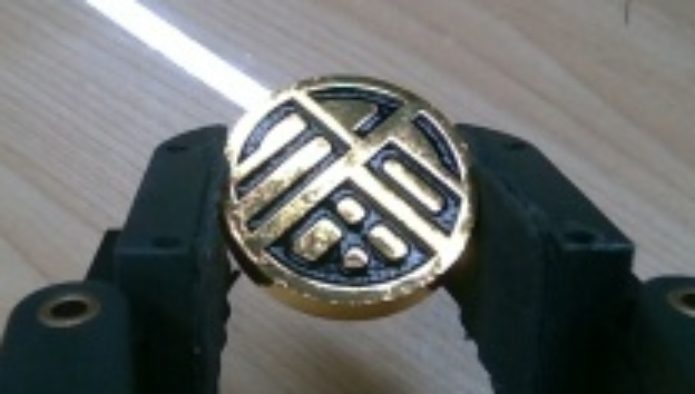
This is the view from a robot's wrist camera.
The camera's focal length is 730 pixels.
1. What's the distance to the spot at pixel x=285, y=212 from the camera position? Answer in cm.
9.1
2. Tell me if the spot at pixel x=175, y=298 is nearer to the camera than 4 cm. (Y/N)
N
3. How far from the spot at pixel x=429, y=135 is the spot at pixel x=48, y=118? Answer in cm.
9.4
